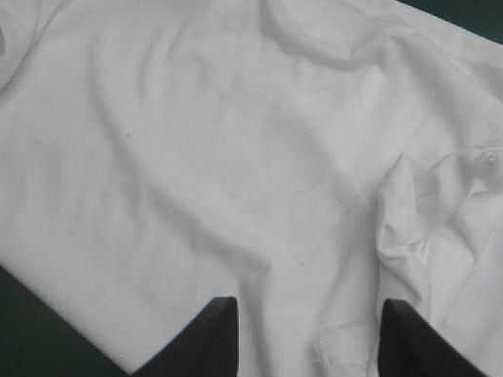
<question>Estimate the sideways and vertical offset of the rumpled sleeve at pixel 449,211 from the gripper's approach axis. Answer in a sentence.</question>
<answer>You'd move 91 millimeters to the right and 37 millimeters down.</answer>
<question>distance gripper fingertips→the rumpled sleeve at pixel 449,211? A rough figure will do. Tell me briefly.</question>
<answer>approx 205 millimeters</answer>
